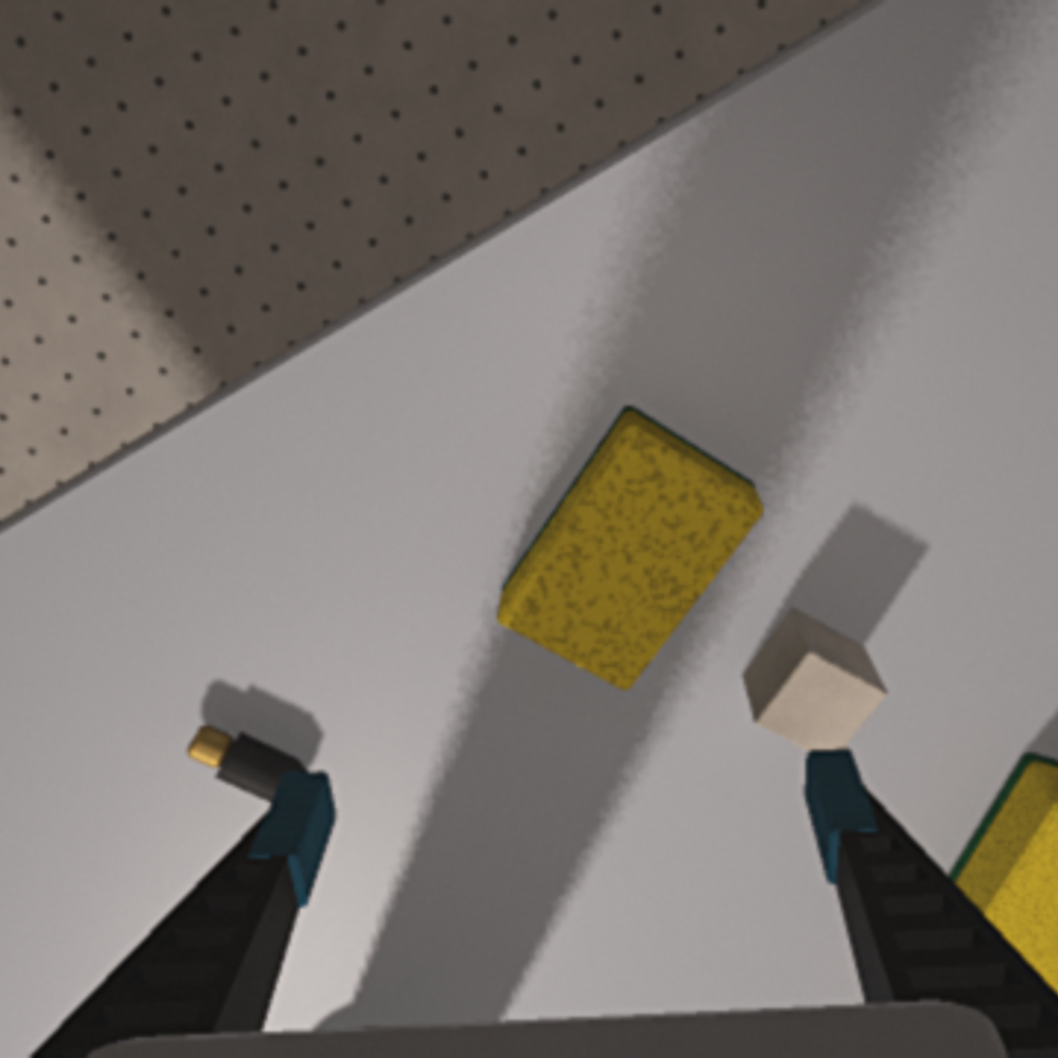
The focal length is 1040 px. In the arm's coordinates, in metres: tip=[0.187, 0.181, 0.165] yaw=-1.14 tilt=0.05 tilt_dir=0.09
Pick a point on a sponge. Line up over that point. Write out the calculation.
Sponge: pixel (627, 551)
Spot straight below the gripper: (577, 424)
Error right in the image ≈ 0.016 m
Error up in the image ≈ -0.037 m
Image right, in the arm's axes = (cos(yaw), sin(yaw)) = (cos(-1.14), sin(-1.14)) = (0.418, -0.909)
Image up, in the arm's axes = (-sin(yaw), cos(yaw)) = (0.909, 0.418)
Move = error right * image right + error up * image up = 0.016 * (0.418, -0.909) + (-0.037) * (0.909, 0.418) = (-0.027, -0.030) m
New position = tip + move = (0.187, 0.181) + (-0.027, -0.030) = (0.160, 0.151) m
Distance to move = sqrt((-0.027)^2 + (-0.030)^2) = 0.040 m
Lined up to begin with (within 0.02 m)? 0.040 >= 0.02, so no
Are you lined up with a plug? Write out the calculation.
Plug: pixel (242, 759)
Spot straight below the gripper: (577, 424)
Error right in the image ≈ -0.130 m
Error up in the image ≈ -0.118 m
Image right, in the arm's axes = (cos(yaw), sin(yaw)) = (cos(-1.14), sin(-1.14)) = (0.418, -0.909)
Image up, in the arm's axes = (-sin(yaw), cos(yaw)) = (0.909, 0.418)
Move = error right * image right + error up * image up = -0.130 * (0.418, -0.909) + (-0.118) * (0.909, 0.418) = (-0.162, 0.069) m
New position = tip + move = (0.187, 0.181) + (-0.162, 0.069) = (0.025, 0.250) m
Distance to move = sqrt((-0.162)^2 + 0.069^2) = 0.176 m
Lined up (within 0.02 m)? 0.176 >= 0.02, so no
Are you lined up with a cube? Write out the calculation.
Cube: pixel (812, 683)
Spot straight below the gripper: (577, 424)
Error right in the image ≈ 0.078 m
Error up in the image ≈ -0.086 m
Image right, in the arm's axes = (cos(yaw), sin(yaw)) = (cos(-1.14), sin(-1.14)) = (0.418, -0.909)
Image up, in the arm's axes = (-sin(yaw), cos(yaw)) = (0.909, 0.418)
Move = error right * image right + error up * image up = 0.078 * (0.418, -0.909) + (-0.086) * (0.909, 0.418) = (-0.046, -0.107) m
New position = tip + move = (0.187, 0.181) + (-0.046, -0.107) = (0.141, 0.074) m
Distance to move = sqrt((-0.046)^2 + (-0.107)^2) = 0.116 m
Lined up (within 0.02 m)? 0.116 >= 0.02, so no
